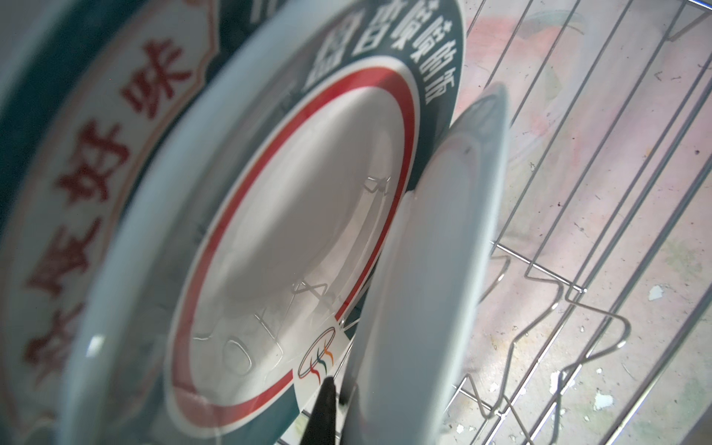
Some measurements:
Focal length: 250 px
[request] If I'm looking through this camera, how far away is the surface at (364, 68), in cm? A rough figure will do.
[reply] 7
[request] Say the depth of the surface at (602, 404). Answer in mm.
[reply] 212
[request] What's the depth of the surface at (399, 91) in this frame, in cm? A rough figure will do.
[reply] 9
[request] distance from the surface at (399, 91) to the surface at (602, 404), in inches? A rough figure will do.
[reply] 12
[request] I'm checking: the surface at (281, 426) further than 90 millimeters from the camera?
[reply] yes
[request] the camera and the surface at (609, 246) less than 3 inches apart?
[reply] no
